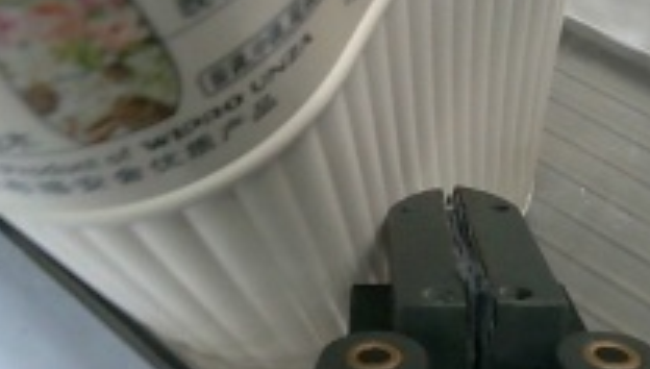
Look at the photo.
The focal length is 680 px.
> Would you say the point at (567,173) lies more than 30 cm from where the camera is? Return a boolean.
False
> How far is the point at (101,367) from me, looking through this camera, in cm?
17.9 cm.
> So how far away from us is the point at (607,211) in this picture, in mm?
177 mm.
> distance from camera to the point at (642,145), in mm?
184 mm.
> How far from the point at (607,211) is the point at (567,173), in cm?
1.5 cm.
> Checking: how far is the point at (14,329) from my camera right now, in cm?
18.8 cm.
